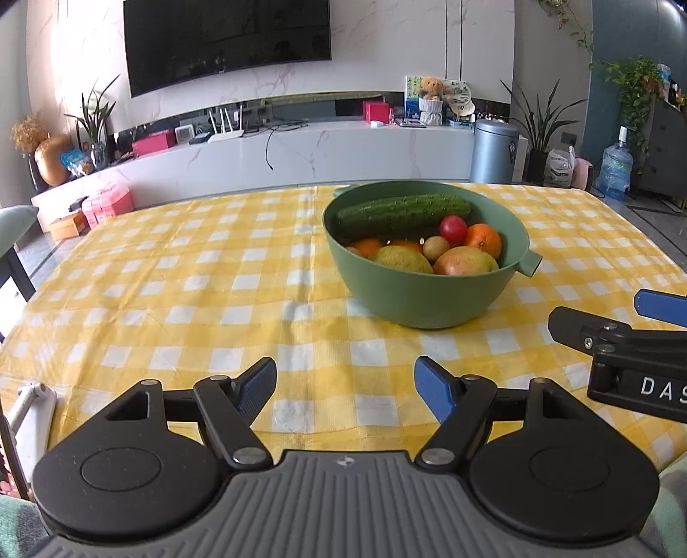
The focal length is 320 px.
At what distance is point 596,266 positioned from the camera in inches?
14.11

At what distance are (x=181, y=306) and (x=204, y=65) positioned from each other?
5.744 feet

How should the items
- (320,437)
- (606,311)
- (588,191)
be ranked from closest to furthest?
(320,437), (606,311), (588,191)

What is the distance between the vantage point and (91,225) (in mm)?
1480

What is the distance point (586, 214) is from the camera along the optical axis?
49.9 cm

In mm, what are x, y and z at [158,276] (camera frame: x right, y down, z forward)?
(-242, -13, 365)

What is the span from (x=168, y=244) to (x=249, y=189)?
1.368 m

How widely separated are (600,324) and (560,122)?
2.137 metres

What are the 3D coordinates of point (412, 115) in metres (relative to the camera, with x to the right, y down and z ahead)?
(0.409, -1.028, 1.704)

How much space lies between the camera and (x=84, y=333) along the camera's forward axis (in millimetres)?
281

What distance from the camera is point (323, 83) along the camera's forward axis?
159.1 cm

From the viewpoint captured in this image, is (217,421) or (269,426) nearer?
(217,421)

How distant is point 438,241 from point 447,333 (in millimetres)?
93

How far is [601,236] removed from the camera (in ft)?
1.412

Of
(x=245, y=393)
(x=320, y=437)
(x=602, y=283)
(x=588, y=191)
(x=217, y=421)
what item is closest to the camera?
(x=217, y=421)

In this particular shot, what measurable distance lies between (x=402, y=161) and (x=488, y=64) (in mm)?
946

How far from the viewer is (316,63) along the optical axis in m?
1.503

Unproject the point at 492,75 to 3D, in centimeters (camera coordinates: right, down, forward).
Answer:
(95.2, -135.7, 157.1)

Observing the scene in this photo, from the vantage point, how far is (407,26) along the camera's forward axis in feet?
4.534

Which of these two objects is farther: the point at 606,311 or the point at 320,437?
the point at 606,311

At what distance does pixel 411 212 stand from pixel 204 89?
1.859m

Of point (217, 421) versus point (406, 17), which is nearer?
point (217, 421)

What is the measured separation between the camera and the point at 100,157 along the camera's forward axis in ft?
4.908
